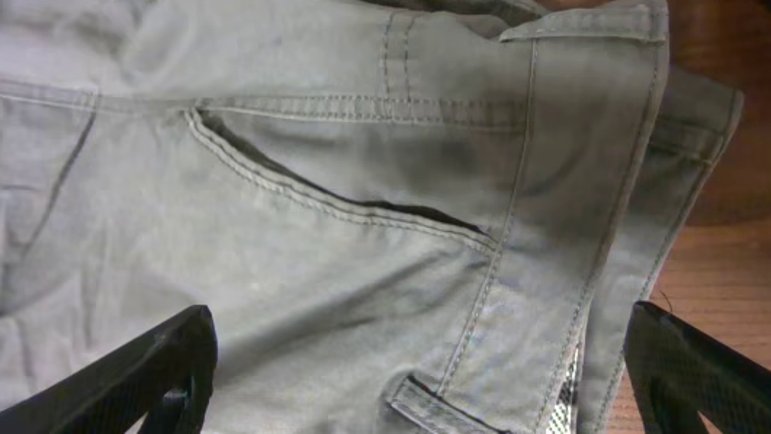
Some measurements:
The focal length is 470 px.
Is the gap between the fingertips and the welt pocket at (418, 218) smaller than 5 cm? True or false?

false

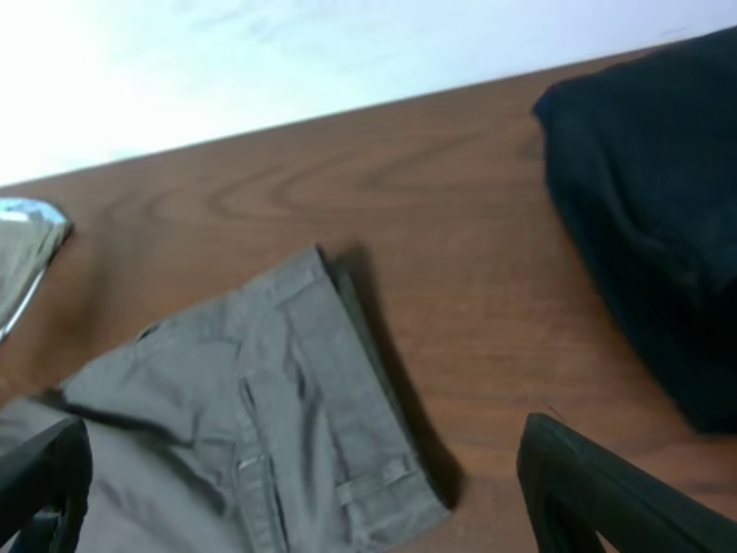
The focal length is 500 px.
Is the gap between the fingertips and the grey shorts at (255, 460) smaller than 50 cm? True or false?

true

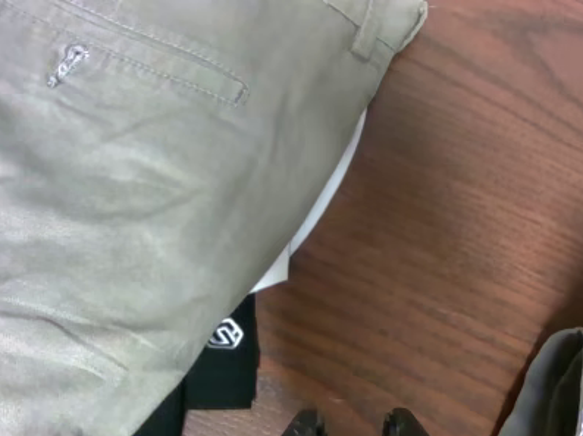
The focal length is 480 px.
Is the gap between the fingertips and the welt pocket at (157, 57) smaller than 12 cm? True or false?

false

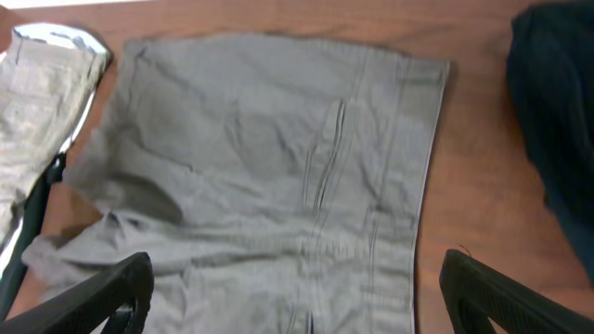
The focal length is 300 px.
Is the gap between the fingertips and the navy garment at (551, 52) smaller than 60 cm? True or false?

true

